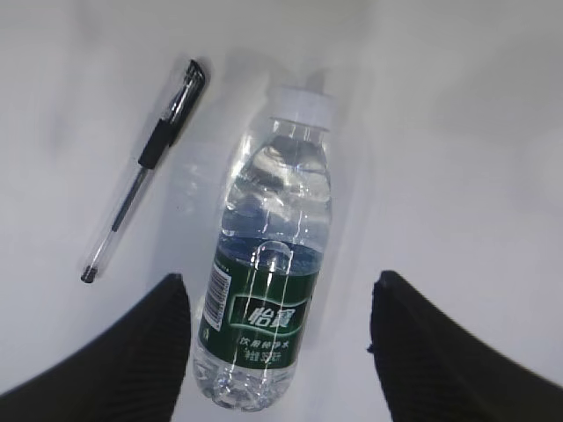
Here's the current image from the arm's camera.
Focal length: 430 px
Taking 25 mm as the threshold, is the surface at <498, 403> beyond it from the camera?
yes

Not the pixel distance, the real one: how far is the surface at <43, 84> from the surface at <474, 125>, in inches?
about 10.1 in

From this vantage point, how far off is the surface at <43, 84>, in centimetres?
about 25.0 cm

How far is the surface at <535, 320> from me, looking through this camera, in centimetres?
about 29.7 cm

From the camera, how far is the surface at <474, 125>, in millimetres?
about 268 mm

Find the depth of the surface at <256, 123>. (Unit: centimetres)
about 26.1 cm

